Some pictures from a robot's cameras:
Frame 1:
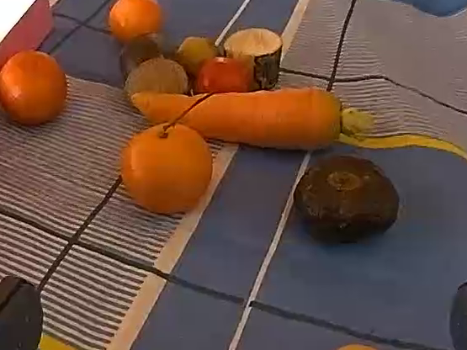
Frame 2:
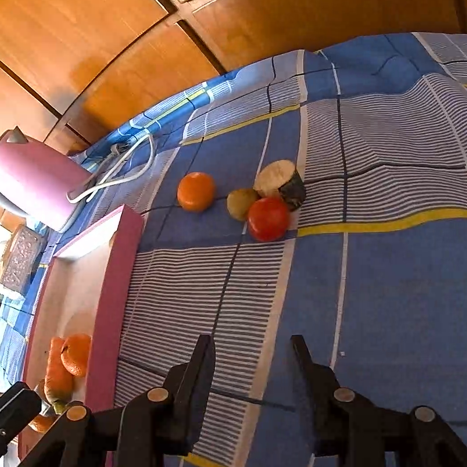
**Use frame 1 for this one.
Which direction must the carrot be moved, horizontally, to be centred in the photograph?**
left

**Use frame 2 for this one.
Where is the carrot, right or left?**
left

